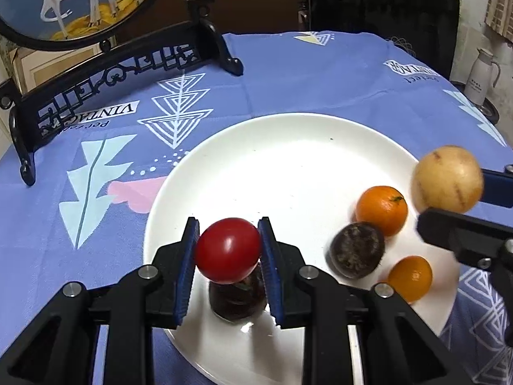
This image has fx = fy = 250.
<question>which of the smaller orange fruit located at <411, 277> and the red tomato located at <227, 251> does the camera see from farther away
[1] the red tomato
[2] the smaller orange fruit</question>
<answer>2</answer>
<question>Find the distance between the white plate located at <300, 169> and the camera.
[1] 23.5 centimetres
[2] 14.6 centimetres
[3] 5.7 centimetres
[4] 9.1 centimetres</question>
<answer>1</answer>
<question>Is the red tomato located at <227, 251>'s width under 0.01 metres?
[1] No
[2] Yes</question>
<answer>1</answer>
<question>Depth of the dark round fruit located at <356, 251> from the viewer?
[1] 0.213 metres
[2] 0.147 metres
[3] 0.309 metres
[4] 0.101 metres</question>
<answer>2</answer>
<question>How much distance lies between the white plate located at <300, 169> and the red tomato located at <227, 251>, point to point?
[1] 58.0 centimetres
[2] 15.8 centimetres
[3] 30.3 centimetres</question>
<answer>2</answer>
